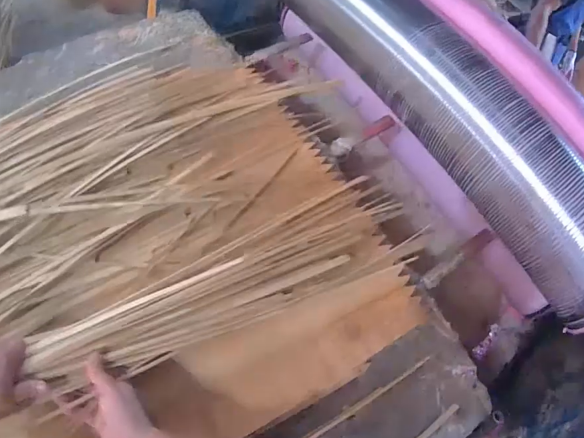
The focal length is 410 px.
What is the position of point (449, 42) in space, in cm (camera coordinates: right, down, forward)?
(28.5, -33.5, 67.4)

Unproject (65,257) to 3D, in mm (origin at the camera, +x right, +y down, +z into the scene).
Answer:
(-334, 51, 533)

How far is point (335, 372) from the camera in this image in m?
0.566

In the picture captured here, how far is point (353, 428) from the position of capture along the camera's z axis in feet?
1.844

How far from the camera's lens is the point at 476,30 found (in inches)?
26.79

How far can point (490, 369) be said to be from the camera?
1064 millimetres

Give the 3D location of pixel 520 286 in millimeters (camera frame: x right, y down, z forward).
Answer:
(574, 167, 908)

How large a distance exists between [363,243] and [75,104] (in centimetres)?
61.6

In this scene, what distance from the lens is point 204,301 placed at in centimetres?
50.6

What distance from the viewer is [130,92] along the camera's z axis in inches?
29.07

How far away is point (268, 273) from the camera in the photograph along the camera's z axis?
21.89 inches

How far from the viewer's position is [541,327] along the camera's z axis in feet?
3.520

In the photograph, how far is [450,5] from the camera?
711mm
